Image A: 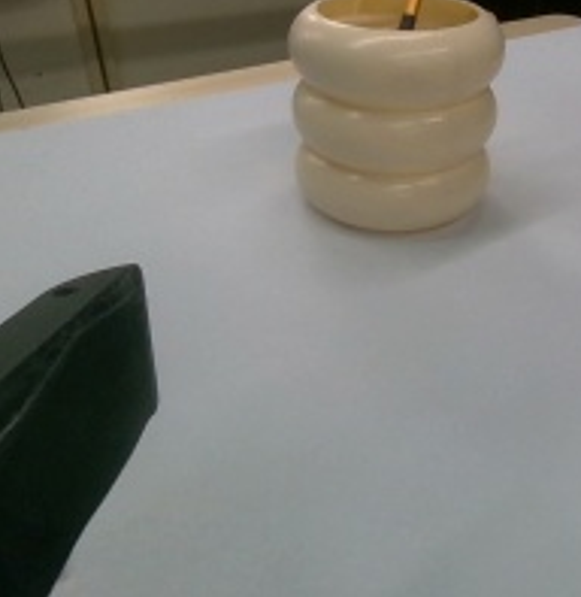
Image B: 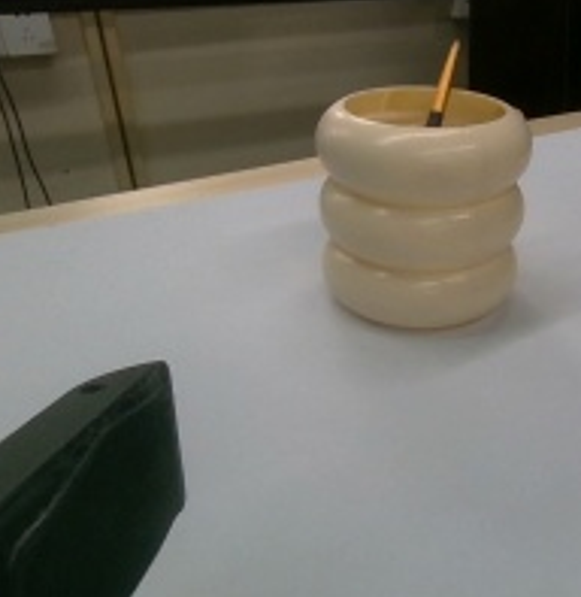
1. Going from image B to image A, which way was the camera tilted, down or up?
down
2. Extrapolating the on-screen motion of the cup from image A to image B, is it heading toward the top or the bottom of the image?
the bottom
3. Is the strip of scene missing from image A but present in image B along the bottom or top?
top
